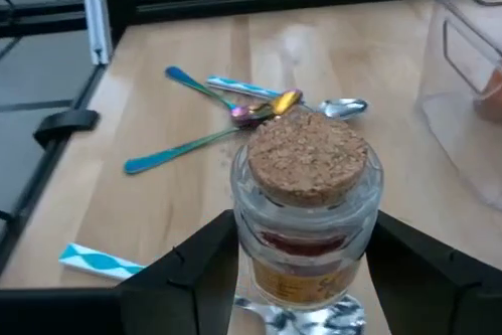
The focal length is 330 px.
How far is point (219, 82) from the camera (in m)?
0.354
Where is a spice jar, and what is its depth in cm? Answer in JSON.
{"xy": [306, 166], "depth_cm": 7.6}
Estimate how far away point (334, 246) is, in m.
0.079
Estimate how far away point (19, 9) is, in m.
0.499
